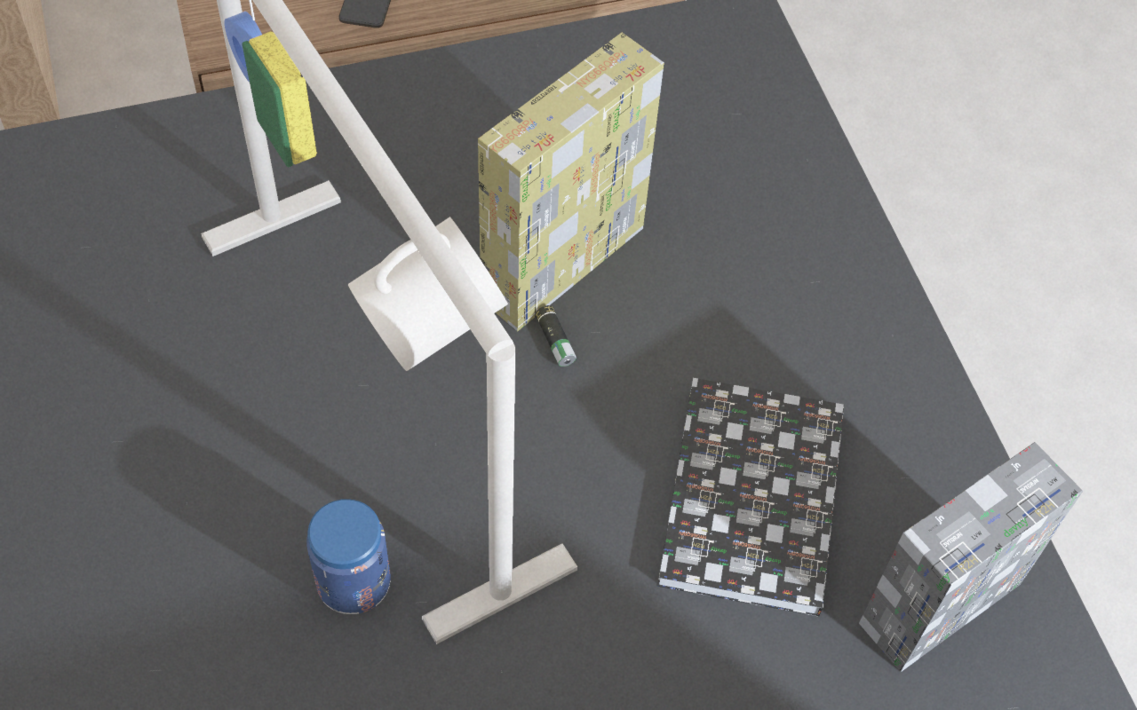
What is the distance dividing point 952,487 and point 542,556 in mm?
441

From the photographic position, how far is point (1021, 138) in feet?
10.203

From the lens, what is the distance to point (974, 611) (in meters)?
1.532

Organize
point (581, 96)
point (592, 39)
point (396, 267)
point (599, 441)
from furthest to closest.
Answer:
point (592, 39) → point (599, 441) → point (581, 96) → point (396, 267)

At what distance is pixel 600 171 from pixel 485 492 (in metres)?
0.354

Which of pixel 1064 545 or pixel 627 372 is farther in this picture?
pixel 1064 545

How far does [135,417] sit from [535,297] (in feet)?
1.457

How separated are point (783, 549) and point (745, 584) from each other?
0.182 ft

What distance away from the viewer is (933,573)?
1374 mm

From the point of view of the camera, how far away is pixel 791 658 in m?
1.531

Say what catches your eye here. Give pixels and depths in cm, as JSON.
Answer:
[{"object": "mug", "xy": [420, 298], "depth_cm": 128.3}, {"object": "jar", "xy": [348, 556], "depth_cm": 144.5}]

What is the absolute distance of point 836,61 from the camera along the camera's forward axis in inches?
126.13

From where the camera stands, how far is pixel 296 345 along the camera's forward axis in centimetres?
170.7

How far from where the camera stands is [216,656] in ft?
4.957

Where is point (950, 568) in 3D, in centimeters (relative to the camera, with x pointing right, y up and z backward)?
(33.4, -18.7, -136.4)

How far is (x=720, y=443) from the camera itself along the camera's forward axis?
1636 millimetres

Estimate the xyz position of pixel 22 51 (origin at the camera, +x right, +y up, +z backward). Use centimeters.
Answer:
(-99.2, 55.1, -283.6)

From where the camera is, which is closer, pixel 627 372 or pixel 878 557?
pixel 878 557
